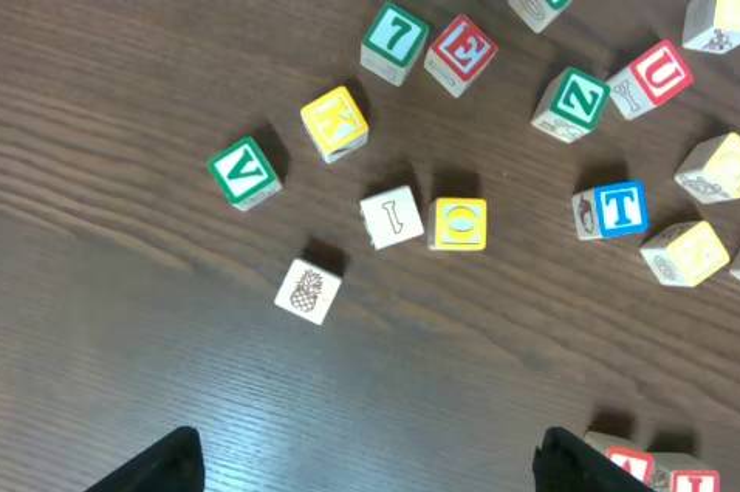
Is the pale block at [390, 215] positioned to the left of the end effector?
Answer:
nope
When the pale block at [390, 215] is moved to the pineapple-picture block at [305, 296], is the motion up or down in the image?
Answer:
down
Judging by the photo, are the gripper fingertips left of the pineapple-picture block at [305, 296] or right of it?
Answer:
right
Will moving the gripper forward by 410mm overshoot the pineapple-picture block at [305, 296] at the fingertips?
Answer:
yep
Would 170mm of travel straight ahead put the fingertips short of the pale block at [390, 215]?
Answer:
yep
